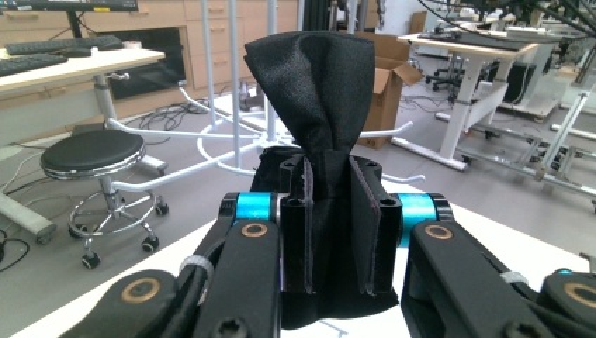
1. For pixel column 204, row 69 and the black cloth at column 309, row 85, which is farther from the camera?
pixel column 204, row 69
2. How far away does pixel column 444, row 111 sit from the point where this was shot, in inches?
110.2 in
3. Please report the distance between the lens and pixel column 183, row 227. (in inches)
53.1 in
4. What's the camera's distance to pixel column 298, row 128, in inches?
4.1 in
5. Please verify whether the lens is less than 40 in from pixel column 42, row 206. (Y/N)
N
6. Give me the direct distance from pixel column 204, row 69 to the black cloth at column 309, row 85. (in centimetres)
283.4 cm
